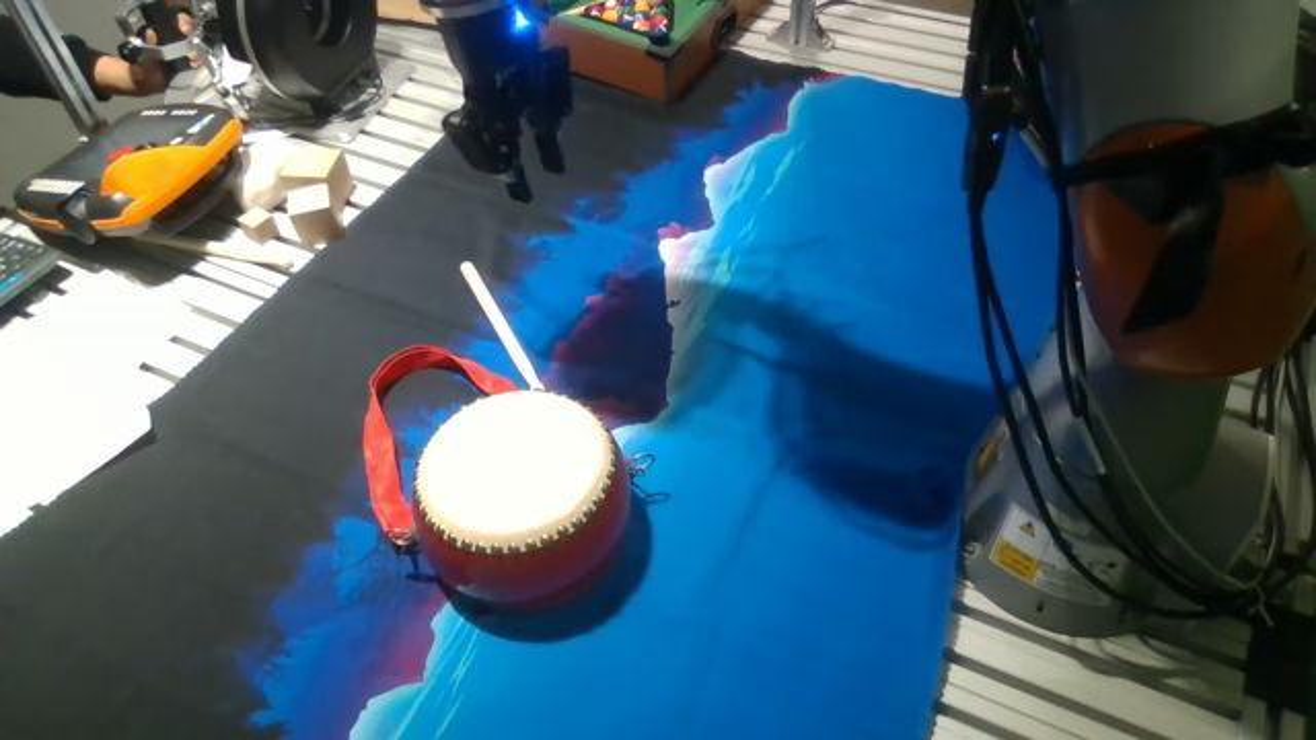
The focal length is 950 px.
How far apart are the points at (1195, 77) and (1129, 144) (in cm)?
4.1
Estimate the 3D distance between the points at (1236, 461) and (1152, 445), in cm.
6.2
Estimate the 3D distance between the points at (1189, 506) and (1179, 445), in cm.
4.7
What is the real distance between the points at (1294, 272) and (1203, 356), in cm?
5.7
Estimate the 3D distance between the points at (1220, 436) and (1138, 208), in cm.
24.6
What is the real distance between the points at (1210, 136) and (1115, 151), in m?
0.04
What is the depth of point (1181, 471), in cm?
64.0
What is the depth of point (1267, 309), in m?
0.47
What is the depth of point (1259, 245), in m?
0.46
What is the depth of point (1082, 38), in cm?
47.4
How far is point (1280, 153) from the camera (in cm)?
44.8
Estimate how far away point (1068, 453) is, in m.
0.67
